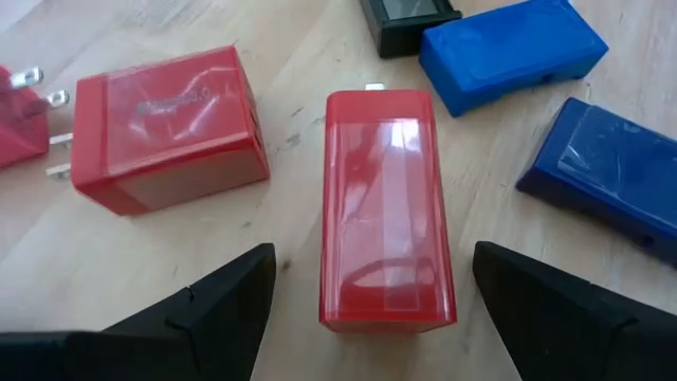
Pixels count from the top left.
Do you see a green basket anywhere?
no
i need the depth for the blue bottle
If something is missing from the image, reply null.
null
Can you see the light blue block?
yes
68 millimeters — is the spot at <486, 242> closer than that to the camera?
no
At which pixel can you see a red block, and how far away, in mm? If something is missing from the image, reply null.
<386, 206>, 77 millimeters
